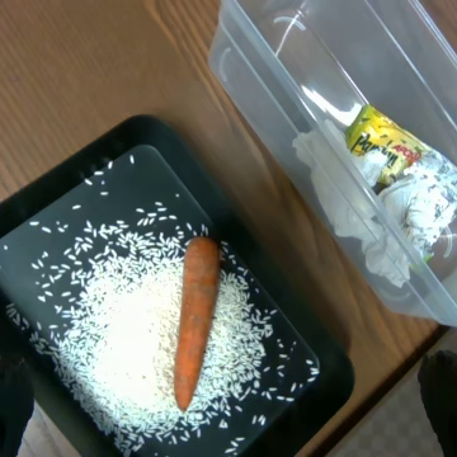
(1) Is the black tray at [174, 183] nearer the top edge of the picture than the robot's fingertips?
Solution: Yes.
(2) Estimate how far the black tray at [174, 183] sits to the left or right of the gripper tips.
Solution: To line the gripper up with the black tray, it needs to move 4.0 cm to the left.
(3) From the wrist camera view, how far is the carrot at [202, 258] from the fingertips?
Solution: The distance from the fingertips to the carrot is 21.8 cm.
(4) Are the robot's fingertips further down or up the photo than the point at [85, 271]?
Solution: In the photo, the robot's fingertips appear further down.
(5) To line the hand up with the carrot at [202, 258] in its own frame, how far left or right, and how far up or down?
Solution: The sideways and vertical offset from the gripper's axis to the carrot at [202, 258] is 1.5 cm to the left and 8.5 cm down.
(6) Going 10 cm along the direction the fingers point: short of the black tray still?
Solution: yes
